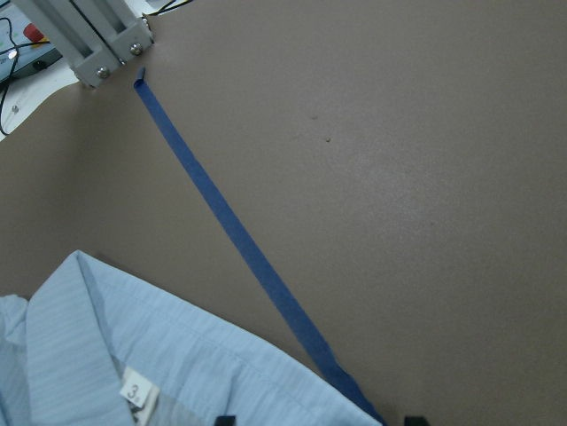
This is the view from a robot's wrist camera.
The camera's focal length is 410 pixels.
How much distance separates the camera from the surface at x=14, y=49? Answer: 596mm.
What is the distance between the camera and the surface at x=507, y=96? Answer: 217mm.
Can you estimate how far the surface at x=54, y=302 is from the surface at x=524, y=195? Answer: 262mm.
Depth-wise, the surface at x=54, y=302 or the surface at x=524, y=195: which comes first? Answer: The surface at x=524, y=195.
Depth to the surface at x=154, y=295, please. Answer: 227mm.
Less than 740mm from the camera: is that where the surface at x=204, y=95 is? Reply YES or NO. Answer: YES.
